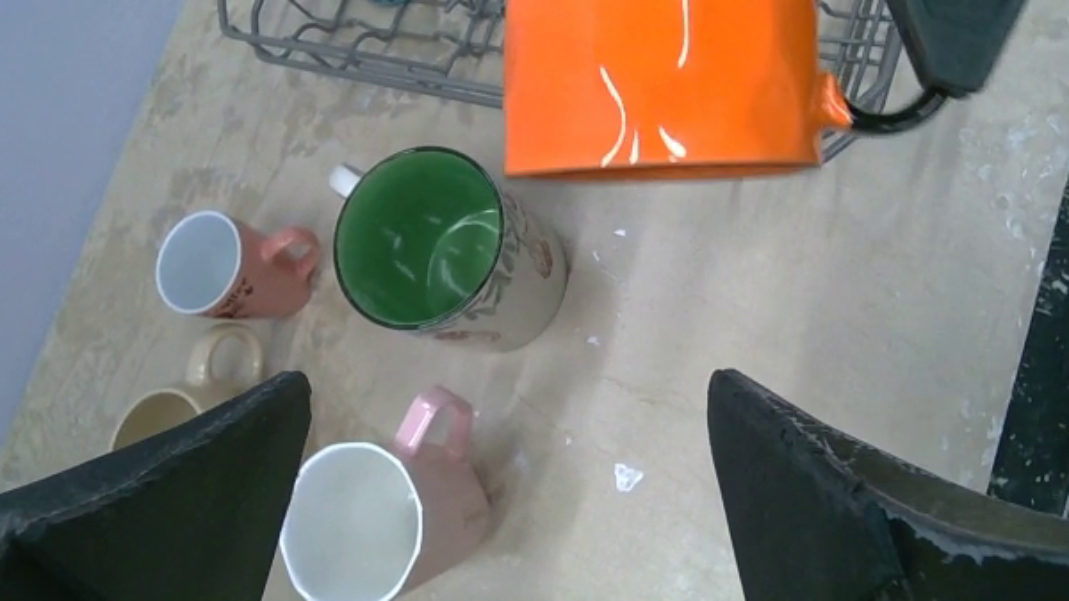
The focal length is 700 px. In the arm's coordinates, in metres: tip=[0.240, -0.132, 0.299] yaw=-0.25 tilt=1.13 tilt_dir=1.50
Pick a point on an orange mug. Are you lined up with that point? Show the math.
Orange mug: pixel (661, 27)
Going straight down, the gripper lands at: (700, 433)
Offset right in the image ≈ 0.038 m, after correcting for the viewing angle (in raw pixels, the point is left of the landing spot)
Offset up in the image ≈ 0.078 m
Image right, in the arm's axes = (cos(yaw), sin(yaw)) = (cos(-0.25), sin(-0.25)) = (0.969, -0.247)
Image up, in the arm's axes = (-sin(yaw), cos(yaw)) = (0.247, 0.969)
Move = offset right × image right + offset up × image up = 0.038 × (0.969, -0.247) + 0.078 × (0.247, 0.969) = (0.056, 0.066) m
Target = tip + move = (0.240, -0.132) + (0.056, 0.066) = (0.296, -0.066) m
Length of the move = √(0.056² + 0.066²) = 0.087 m
Lined up (within 0.02 m)? 0.087 ≥ 0.02, so no
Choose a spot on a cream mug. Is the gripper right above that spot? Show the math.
Cream mug: pixel (173, 405)
Going straight down, the gripper lands at: (700, 433)
Offset right in the image ≈ -0.320 m
Offset up in the image ≈ 0.019 m
Image right, in the arm's axes = (cos(yaw), sin(yaw)) = (cos(-0.25), sin(-0.25)) = (0.969, -0.247)
Image up, in the arm's axes = (-sin(yaw), cos(yaw)) = (0.247, 0.969)
Move = offset right × image right + offset up × image up = -0.320 × (0.969, -0.247) + 0.019 × (0.247, 0.969) = (-0.305, 0.097) m
Target = tip + move = (0.240, -0.132) + (-0.305, 0.097) = (-0.065, -0.035) m
Length of the move = √((-0.305)² + 0.097²) = 0.320 m
Lined up (within 0.02 m)? 0.320 ≥ 0.02, so no
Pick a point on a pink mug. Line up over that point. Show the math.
Pink mug: pixel (221, 268)
Going straight down, the gripper lands at: (700, 433)
Offset right in the image ≈ -0.300 m
Offset up in the image ≈ 0.111 m
Image right, in the arm's axes = (cos(yaw), sin(yaw)) = (cos(-0.25), sin(-0.25)) = (0.969, -0.247)
Image up, in the arm's axes = (-sin(yaw), cos(yaw)) = (0.247, 0.969)
Move = offset right × image right + offset up × image up = -0.300 × (0.969, -0.247) + 0.111 × (0.247, 0.969) = (-0.263, 0.182) m
Target = tip + move = (0.240, -0.132) + (-0.263, 0.182) = (-0.023, 0.050) m
Length of the move = √((-0.263)² + 0.182²) = 0.320 m
Lined up to begin with (within 0.02 m)? 0.320 ≥ 0.02, so no
